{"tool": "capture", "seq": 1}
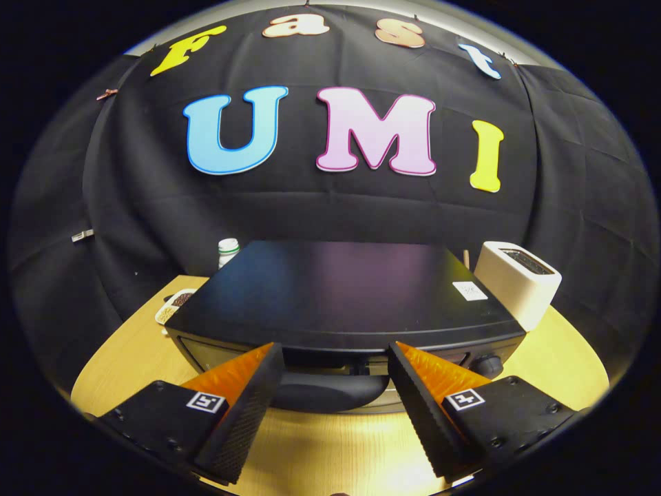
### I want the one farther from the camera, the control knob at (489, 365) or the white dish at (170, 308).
The white dish sits farther back.

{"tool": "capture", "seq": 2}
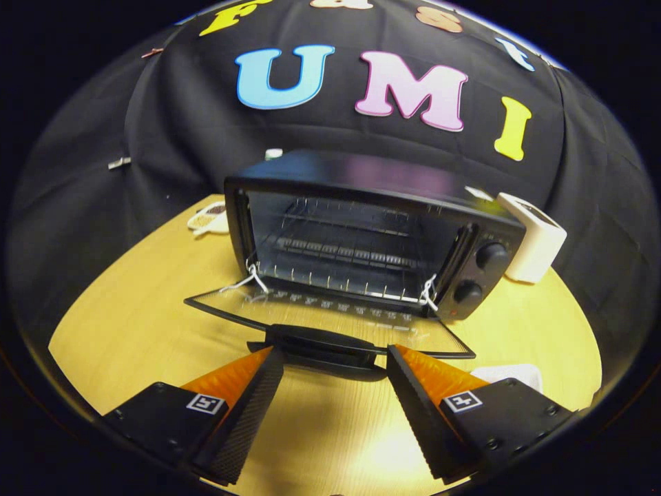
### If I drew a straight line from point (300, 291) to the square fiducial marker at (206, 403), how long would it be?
Around 9.9 inches.

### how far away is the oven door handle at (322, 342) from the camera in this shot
5.6 inches.

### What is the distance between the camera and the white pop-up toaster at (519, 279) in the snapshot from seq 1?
About 12.2 inches.

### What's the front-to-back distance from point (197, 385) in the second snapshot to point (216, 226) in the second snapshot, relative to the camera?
16.0 inches.

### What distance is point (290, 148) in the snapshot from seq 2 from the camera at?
It's roughly 25.2 inches from the lens.

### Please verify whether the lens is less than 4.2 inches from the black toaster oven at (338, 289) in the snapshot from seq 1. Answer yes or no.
no

